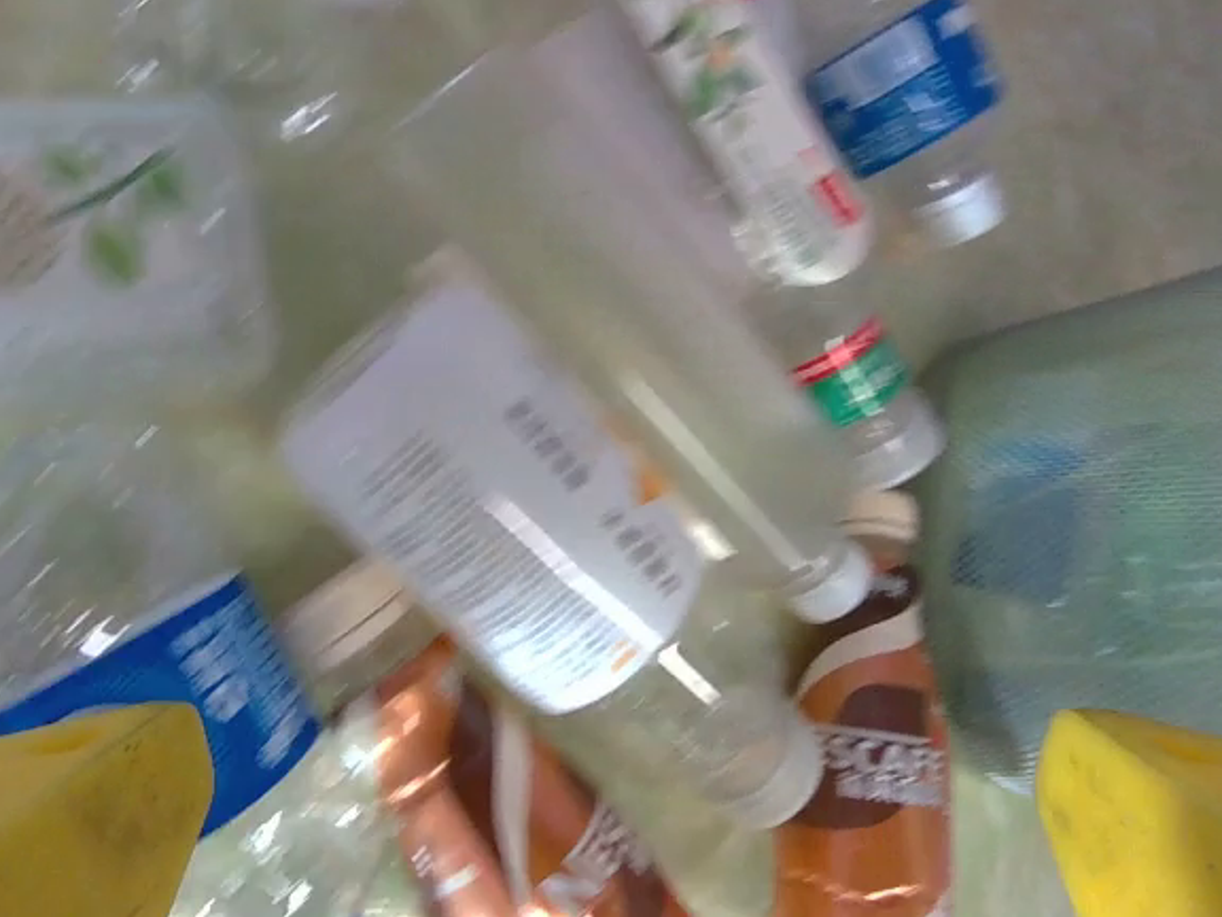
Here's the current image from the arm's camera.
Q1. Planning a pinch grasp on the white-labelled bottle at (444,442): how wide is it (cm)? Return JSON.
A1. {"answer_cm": 6.7}

